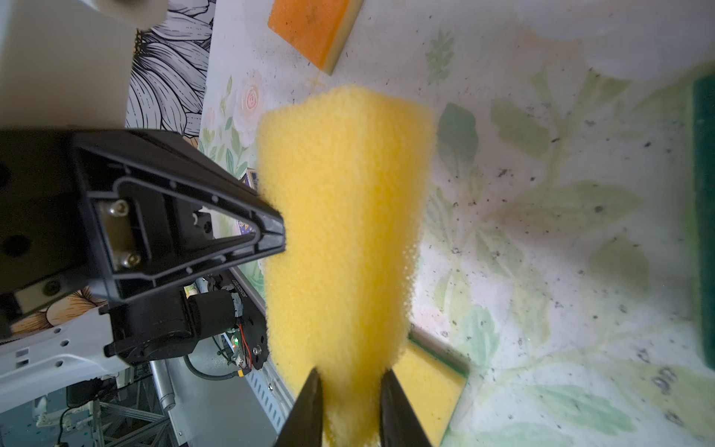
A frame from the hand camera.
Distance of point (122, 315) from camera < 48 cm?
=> Yes
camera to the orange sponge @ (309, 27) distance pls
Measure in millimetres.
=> ~252 mm
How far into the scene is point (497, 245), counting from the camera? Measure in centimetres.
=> ~16.8 cm
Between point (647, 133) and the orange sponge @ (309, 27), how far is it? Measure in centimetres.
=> ~27.3 cm
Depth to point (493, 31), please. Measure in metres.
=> ~0.165 m
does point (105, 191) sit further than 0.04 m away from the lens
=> Yes
